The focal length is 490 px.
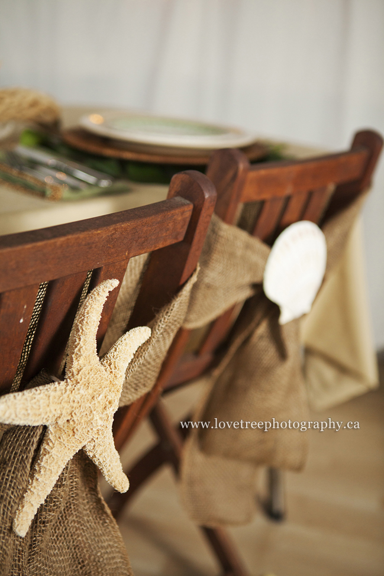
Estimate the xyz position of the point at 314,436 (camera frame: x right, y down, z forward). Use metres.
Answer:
(0.40, 0.49, 1.60)

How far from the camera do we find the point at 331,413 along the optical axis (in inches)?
67.3

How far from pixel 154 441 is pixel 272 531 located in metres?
0.45

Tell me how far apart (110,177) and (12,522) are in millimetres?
480

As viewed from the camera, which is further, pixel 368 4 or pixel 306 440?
pixel 368 4

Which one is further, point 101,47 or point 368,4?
point 101,47

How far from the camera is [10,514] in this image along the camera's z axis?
47cm

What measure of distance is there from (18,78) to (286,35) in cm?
111

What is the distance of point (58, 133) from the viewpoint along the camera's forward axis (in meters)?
0.95

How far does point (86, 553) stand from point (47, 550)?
5cm

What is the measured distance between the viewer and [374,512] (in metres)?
1.31

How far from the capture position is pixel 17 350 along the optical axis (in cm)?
45

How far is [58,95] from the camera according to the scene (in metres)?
2.06

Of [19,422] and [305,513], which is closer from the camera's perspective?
[19,422]

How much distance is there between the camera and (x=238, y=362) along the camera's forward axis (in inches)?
35.6

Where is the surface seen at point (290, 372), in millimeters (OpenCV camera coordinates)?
(185, 160, 923)

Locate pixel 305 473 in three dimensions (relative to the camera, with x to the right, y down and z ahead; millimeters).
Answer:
(336, 548, 1451)

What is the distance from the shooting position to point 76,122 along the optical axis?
1.11 m

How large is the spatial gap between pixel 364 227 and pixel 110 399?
155 cm

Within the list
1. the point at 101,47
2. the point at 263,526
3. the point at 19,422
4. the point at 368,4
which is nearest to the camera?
the point at 19,422

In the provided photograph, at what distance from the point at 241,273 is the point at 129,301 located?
0.54ft

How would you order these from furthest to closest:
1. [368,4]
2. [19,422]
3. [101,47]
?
1. [101,47]
2. [368,4]
3. [19,422]

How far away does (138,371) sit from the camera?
56 centimetres
